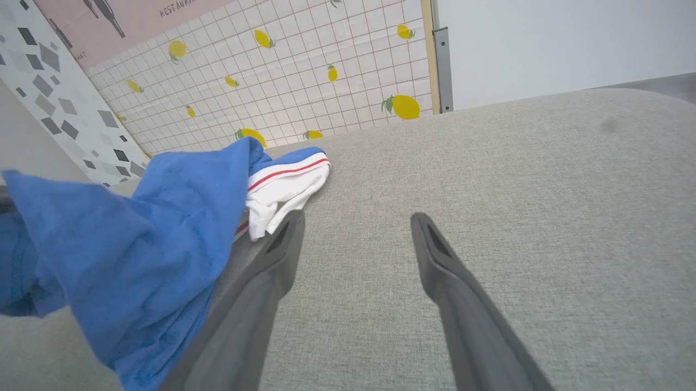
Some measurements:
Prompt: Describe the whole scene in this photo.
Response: Two dark gripper fingers reach over a grey, fabric-like surface. On the left is a bunched blue cloth with a white part that has a red stripe. Behind the surface are patterned panels and a plain pale wall.

Prompt: How much deeper does the spot at pixel 561,33 sit in the image than the spot at pixel 594,210? I need it in cm. Answer in JSON.
Response: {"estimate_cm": 62}

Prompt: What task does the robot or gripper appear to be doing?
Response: It appears to be handling or getting ready to handle cloth on a grey surface.

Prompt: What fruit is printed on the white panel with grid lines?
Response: Yellow lemons

